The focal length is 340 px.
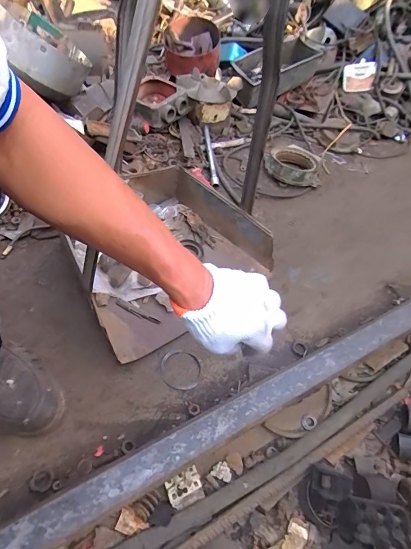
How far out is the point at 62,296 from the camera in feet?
1.972

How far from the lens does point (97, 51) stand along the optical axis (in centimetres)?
99.6

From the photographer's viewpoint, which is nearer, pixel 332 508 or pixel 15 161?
pixel 15 161

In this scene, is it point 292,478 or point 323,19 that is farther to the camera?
point 323,19

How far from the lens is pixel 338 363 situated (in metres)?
0.500

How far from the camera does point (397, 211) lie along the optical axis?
2.841 ft

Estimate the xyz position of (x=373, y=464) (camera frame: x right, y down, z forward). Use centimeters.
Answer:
(23.5, 26.5, 48.0)

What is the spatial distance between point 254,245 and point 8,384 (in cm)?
49.0

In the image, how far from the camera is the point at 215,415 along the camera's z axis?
16.80 inches

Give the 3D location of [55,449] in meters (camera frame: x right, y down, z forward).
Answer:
(-0.205, 0.238, 0.454)

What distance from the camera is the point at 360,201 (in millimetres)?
882

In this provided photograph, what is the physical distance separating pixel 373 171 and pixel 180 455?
0.943 metres

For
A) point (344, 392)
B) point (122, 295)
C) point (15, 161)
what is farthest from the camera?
point (122, 295)

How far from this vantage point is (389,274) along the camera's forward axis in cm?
75.3

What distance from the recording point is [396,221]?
849 millimetres

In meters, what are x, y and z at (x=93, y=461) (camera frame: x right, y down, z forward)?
(-0.151, 0.251, 0.450)

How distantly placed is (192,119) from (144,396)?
82.8 centimetres

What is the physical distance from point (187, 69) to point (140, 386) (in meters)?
1.074

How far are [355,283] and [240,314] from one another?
45.5cm

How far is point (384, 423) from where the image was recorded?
0.533m

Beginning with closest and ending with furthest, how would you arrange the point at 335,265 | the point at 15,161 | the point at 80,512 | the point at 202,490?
the point at 15,161 → the point at 80,512 → the point at 202,490 → the point at 335,265

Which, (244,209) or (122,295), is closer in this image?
(122,295)

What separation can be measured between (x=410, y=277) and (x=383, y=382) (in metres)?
0.304
